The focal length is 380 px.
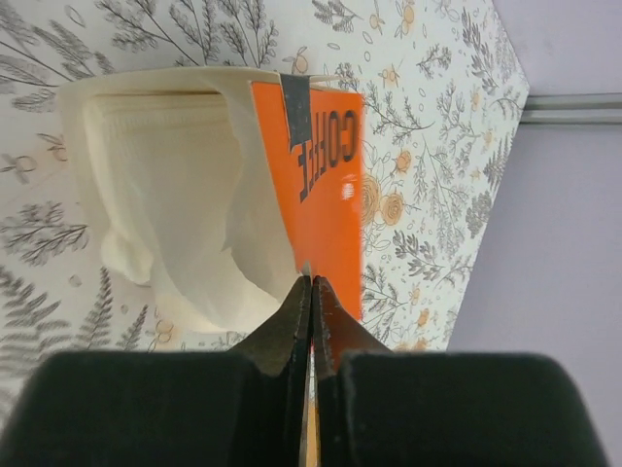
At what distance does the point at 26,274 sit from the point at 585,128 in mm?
555

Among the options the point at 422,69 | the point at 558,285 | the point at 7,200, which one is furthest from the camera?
the point at 558,285

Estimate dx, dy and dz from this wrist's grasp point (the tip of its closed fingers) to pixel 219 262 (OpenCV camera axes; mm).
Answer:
(-42, -8, 23)

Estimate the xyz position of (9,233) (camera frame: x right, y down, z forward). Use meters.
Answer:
(-0.114, -0.002, 0.140)

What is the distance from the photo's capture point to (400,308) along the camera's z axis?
360 mm

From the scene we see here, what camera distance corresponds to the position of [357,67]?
0.824 ft

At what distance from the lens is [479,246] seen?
493 mm

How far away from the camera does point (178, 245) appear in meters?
0.165

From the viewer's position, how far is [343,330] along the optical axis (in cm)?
9.0

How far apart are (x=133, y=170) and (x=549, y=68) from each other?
1.537 ft

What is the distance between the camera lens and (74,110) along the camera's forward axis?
0.142 metres

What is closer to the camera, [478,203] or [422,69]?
[422,69]

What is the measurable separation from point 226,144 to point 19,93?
7.4cm

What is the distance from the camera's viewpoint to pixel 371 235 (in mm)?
302

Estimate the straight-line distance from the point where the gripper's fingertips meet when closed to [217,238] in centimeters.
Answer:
5.0

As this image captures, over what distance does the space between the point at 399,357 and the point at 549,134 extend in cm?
54.9

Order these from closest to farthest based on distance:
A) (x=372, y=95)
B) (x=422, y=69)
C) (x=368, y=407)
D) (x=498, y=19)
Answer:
(x=368, y=407)
(x=372, y=95)
(x=422, y=69)
(x=498, y=19)

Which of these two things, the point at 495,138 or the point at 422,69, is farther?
the point at 495,138

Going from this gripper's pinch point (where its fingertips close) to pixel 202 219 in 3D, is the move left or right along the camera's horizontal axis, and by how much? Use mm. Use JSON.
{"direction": "left", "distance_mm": 48}

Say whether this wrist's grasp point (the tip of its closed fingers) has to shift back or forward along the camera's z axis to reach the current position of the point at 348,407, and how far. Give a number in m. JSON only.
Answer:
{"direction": "back", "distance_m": 0.118}

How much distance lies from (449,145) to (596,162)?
8.42 inches

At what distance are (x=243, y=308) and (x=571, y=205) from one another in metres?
0.432

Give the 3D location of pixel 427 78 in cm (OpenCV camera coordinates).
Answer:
(9.2, -13.1, 31.1)

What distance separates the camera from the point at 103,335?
17.2 centimetres

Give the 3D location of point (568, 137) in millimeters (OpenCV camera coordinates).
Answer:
(311, -123, 462)

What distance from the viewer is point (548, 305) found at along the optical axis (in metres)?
0.432

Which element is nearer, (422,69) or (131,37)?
(131,37)
